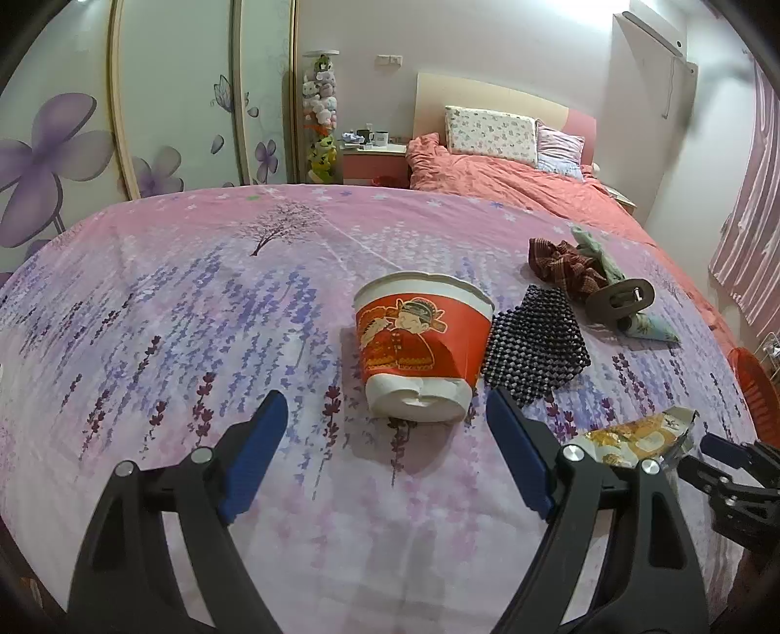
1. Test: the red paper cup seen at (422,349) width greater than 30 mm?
yes
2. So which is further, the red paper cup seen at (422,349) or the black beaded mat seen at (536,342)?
The black beaded mat is farther.
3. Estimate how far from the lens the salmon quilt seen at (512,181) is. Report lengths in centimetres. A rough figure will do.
That's 140 cm.
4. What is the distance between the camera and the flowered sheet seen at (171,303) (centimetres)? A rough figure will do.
22 cm.
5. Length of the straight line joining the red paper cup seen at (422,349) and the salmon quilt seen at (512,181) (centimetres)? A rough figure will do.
Best guess: 159 cm.
